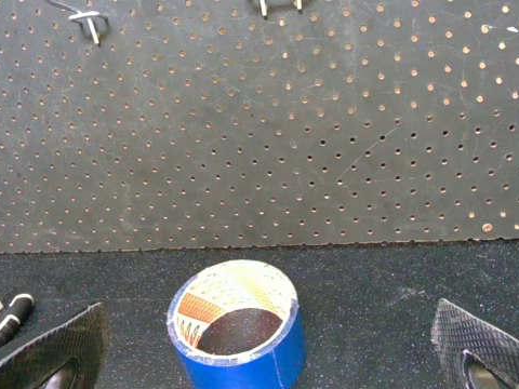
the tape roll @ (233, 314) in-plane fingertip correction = 34mm to the left, 153mm down
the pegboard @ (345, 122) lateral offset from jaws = 59mm to the right
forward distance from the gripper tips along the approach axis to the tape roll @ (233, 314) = 140mm
